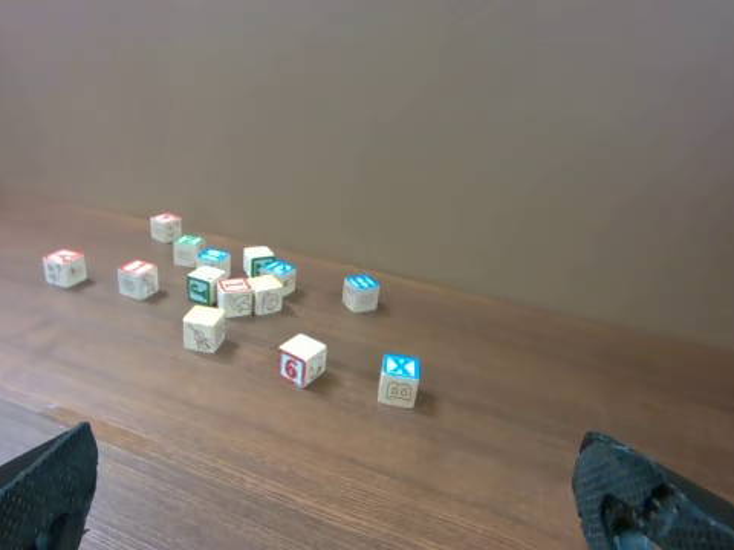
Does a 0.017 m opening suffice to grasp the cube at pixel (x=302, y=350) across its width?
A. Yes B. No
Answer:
B
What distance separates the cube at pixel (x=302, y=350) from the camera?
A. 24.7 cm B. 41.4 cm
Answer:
B
